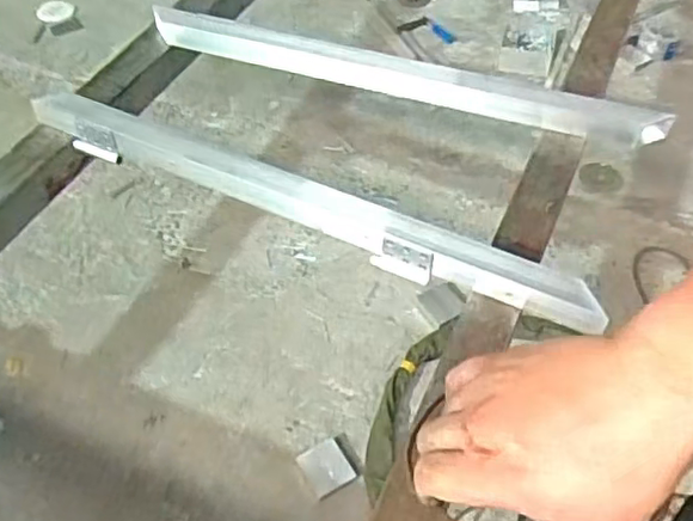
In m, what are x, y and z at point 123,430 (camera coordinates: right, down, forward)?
(-0.436, 0.333, 1.409)

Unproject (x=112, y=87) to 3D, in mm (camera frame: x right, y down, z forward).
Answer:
(-478, -353, 1473)

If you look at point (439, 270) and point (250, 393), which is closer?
point (439, 270)

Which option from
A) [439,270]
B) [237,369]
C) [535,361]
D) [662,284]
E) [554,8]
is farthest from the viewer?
[554,8]

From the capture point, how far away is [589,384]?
1.042ft

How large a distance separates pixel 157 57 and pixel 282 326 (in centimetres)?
61.8

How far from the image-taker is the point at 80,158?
1312 mm

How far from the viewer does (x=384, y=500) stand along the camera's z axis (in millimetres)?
866

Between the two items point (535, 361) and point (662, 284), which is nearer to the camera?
point (535, 361)

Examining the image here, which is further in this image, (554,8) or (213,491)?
(554,8)

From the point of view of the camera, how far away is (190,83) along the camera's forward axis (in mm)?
2075

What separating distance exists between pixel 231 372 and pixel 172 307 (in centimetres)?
22.0

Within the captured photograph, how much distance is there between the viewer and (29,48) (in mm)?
2162

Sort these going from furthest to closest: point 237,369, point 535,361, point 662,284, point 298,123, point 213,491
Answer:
point 298,123 → point 662,284 → point 237,369 → point 213,491 → point 535,361

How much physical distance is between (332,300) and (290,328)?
116mm

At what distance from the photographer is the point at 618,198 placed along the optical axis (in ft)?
6.23

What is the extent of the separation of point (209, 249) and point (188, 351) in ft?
0.96

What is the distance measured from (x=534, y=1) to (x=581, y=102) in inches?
57.82

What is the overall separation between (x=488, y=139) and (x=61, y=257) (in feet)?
3.83

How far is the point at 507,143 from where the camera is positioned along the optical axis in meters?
2.04

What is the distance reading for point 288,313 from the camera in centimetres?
158.8

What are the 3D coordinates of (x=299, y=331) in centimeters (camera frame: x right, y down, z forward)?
(-10.2, 15.4, 155.9)

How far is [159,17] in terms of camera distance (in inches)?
56.33
